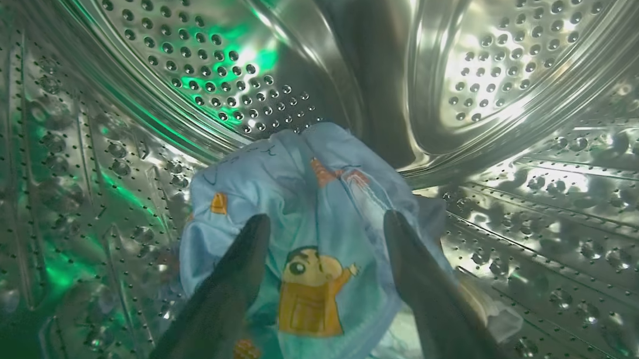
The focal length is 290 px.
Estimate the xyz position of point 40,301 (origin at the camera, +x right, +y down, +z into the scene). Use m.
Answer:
(-0.160, 0.071, 0.166)

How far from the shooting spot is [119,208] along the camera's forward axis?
0.227 m

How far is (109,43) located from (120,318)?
218 mm

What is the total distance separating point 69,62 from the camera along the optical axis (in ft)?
0.742

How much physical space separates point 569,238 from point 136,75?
390 mm

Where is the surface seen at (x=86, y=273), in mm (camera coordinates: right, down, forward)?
(-152, 62, 191)

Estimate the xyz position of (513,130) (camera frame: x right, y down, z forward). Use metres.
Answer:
(0.189, -0.048, 0.268)

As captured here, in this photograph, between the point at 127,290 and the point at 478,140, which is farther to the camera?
the point at 478,140

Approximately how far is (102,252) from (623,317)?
34.4 centimetres

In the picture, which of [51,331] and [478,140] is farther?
[478,140]

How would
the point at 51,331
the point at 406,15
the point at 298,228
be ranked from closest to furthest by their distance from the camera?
1. the point at 298,228
2. the point at 51,331
3. the point at 406,15

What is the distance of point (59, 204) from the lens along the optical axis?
198 millimetres

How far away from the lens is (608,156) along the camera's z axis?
207 mm

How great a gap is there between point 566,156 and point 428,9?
0.174 meters

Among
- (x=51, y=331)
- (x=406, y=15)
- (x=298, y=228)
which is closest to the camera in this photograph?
(x=298, y=228)

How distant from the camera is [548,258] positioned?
215mm

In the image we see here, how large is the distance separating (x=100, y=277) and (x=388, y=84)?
0.271 metres

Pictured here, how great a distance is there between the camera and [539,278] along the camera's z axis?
0.696ft

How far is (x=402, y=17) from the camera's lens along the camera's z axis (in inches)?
8.76

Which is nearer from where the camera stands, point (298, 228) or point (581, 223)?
point (298, 228)

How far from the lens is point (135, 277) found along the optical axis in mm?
209

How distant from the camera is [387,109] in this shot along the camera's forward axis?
28.4 cm

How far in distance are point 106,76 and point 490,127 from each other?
35.9 centimetres
